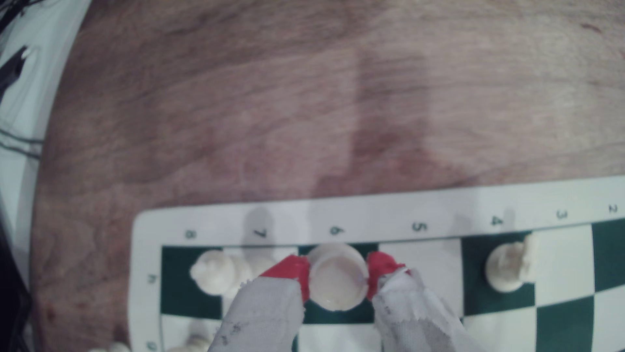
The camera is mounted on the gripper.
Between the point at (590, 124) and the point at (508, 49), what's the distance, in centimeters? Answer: approx. 6.6 centimeters
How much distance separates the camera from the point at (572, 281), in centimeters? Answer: approx. 15.8 centimeters
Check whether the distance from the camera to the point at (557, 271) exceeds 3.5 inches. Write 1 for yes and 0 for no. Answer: 1
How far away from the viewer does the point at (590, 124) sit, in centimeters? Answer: approx. 17.9 centimeters
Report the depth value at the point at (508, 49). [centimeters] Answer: approx. 19.9 centimeters
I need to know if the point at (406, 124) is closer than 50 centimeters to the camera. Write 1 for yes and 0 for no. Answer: 1
